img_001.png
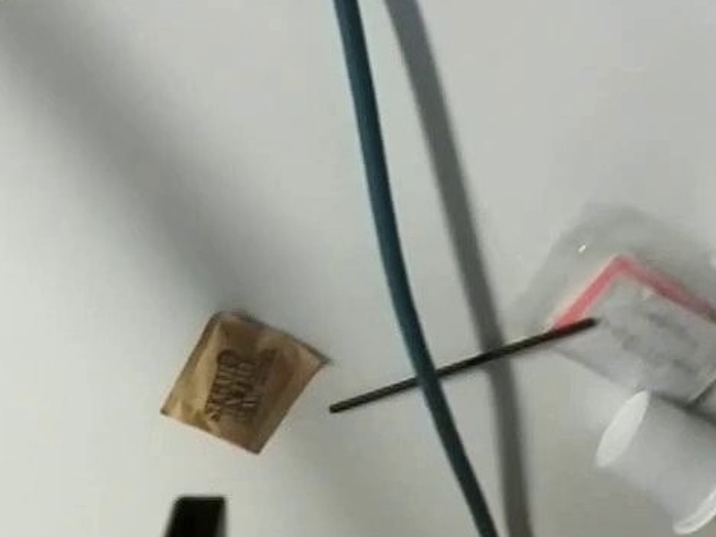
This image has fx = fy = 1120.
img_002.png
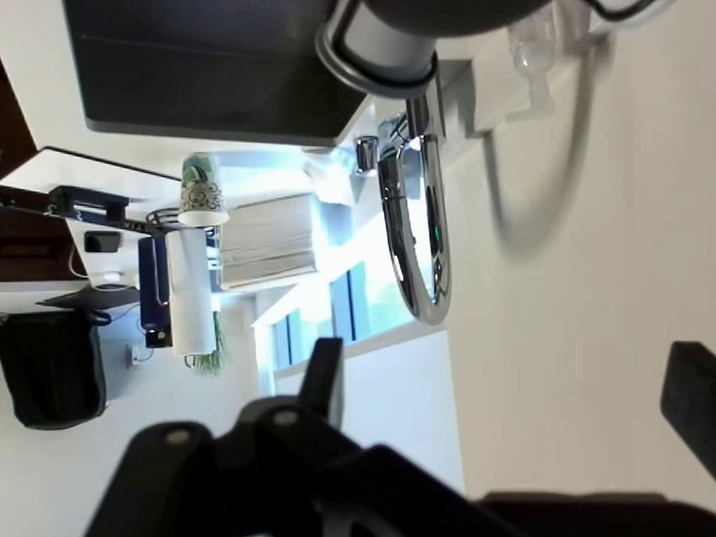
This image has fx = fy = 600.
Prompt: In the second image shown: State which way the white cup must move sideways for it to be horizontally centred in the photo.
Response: Right

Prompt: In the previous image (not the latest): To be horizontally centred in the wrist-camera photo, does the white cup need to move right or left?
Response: Left

